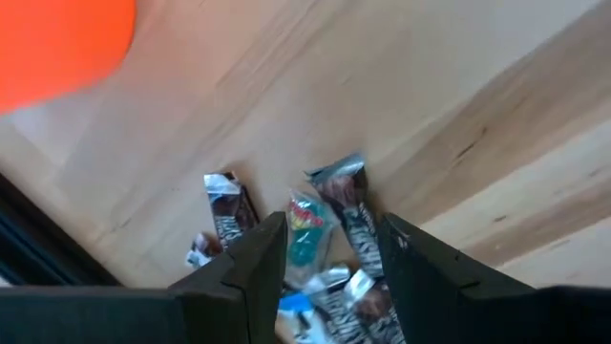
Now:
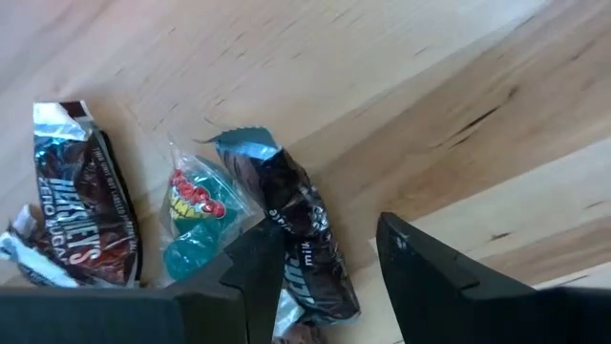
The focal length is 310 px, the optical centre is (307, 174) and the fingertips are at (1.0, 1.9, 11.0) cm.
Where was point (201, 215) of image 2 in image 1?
[310, 226]
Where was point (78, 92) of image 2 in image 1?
[228, 164]
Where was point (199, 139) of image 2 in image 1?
[300, 182]
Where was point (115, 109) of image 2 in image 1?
[249, 169]
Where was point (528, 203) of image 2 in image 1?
[512, 196]
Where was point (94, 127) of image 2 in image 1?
[239, 184]
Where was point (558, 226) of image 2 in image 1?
[537, 209]
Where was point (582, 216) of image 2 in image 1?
[551, 201]
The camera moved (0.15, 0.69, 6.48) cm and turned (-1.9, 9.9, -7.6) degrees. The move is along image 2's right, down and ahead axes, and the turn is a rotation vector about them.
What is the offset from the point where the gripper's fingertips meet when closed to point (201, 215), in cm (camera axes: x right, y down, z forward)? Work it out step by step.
Same point in image 1: (310, 226)
Lens distortion: small
Without the rotation = (310, 226) rotated by (1.9, -9.9, 7.6) degrees = (250, 213)
Disparity in x = 250 - 201 = 49 px
Pixels from centre = 250 - 307 = -57 px
Depth = (focal length · move right - pixels from centre · move ahead) / disparity = (310 · 0.15 - (-57) · 6.48) / 49 = (46.5 - (-369.36)) / 49 = 415.86 / 49 = 8.5 cm
Right of the camera = (x - centre x) · depth / focal length = (201 - 307) · 8.5 / 310 = -2.9 cm
Down from the camera = (y - centre y) · depth / focal length = (215 - 174) · 8.5 / 310 = 1.1 cm
Offset = (right, down, depth) - fingertips = (-2.9, 1.1, 8.5) - (1.0, 1.9, 11.0) = (-3.9, -0.8, -2.5) cm
Between the fingers? maybe
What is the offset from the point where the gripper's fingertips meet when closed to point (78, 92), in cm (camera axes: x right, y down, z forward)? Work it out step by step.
Same point in image 1: (228, 164)
Lens distortion: small
Without the rotation = (228, 164) rotated by (1.9, -9.9, 7.6) degrees = (171, 138)
Disparity in x = 171 - 78 = 93 px
Pixels from centre = 171 - 307 = -136 px
Depth = (focal length · move right - pixels from centre · move ahead) / disparity = (310 · 0.15 - (-136) · 6.48) / 93 = (46.5 - (-881.28)) / 93 = 927.78 / 93 = 10.0 cm
Right of the camera = (x - centre x) · depth / focal length = (78 - 307) · 10.0 / 310 = -7.4 cm
Down from the camera = (y - centre y) · depth / focal length = (92 - 174) · 10.0 / 310 = -2.6 cm
Offset = (right, down, depth) - fingertips = (-7.4, -2.6, 10.0) - (1.0, 1.9, 11.0) = (-8.4, -4.5, -1.0) cm
Between the fingers? no
